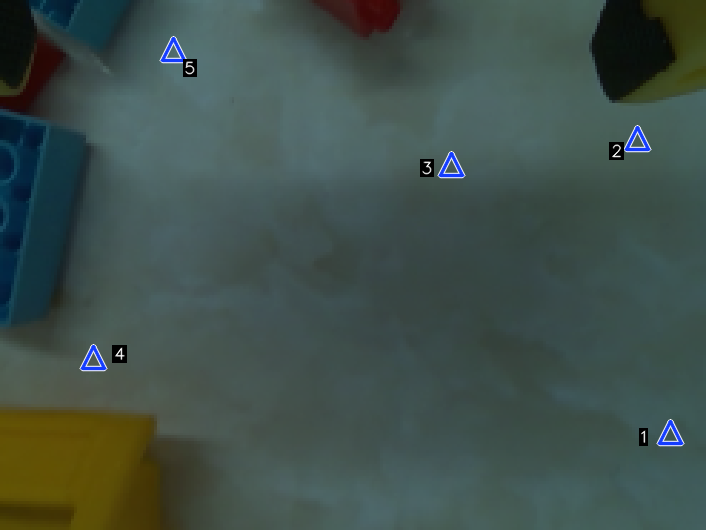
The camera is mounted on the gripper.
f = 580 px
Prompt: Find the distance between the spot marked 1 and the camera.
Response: 17.1 cm

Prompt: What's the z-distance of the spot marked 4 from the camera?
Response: 19.2 cm

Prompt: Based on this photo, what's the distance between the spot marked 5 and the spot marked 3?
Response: 9.5 cm

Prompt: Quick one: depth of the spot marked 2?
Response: 16.7 cm

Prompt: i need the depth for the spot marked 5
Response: 18.1 cm

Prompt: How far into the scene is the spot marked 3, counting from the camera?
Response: 17.4 cm

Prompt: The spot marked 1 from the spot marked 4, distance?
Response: 18.4 cm

